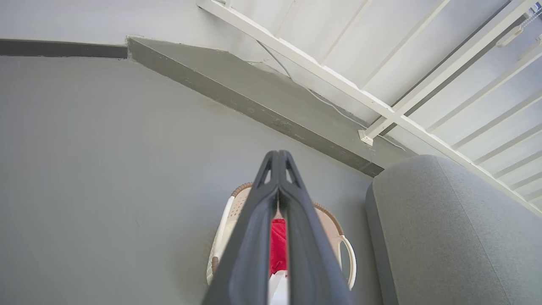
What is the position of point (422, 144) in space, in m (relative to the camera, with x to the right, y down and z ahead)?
(0.849, -0.007, 1.131)

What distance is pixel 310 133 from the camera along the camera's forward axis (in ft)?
2.63

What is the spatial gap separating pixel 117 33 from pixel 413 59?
3.607 ft

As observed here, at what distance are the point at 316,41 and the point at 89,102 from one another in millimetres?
857

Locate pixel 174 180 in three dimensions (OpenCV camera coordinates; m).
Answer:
(-0.236, 0.086, 0.514)

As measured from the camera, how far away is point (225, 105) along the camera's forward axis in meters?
0.76

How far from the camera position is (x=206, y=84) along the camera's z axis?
71.1cm

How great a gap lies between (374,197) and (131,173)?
702 millimetres

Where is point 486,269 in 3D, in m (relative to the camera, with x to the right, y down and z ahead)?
(0.421, 0.241, 0.372)

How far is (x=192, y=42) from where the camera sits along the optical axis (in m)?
0.76

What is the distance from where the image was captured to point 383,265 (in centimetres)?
55.7

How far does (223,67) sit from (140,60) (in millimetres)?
273

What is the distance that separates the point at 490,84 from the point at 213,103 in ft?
3.32

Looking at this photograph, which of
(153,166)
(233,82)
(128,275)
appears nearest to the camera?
(128,275)

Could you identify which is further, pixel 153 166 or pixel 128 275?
pixel 153 166

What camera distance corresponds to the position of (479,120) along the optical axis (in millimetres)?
857

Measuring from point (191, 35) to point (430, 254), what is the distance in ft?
3.11

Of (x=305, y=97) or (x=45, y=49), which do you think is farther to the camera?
(x=305, y=97)

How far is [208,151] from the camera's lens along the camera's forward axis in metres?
0.61

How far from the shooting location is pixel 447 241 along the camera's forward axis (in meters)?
0.44

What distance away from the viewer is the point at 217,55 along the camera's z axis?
2.651ft

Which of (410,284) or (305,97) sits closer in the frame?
(410,284)

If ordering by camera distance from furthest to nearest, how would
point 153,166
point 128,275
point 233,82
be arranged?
1. point 233,82
2. point 153,166
3. point 128,275
